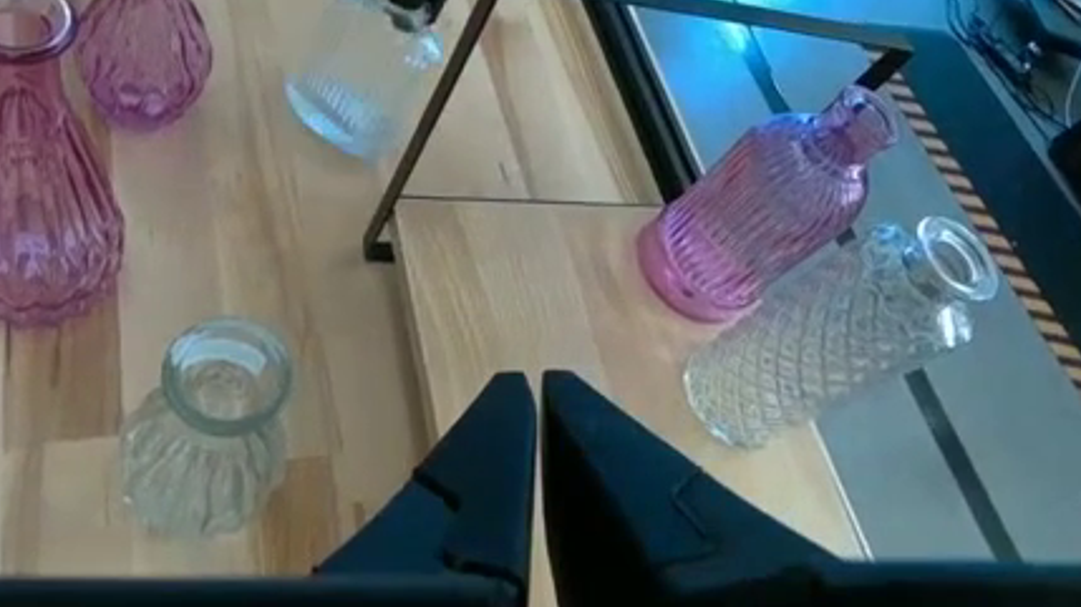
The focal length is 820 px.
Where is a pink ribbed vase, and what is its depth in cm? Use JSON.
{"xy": [782, 192], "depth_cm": 34.8}
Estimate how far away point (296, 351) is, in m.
0.37
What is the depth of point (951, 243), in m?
0.30
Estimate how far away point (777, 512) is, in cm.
36.9
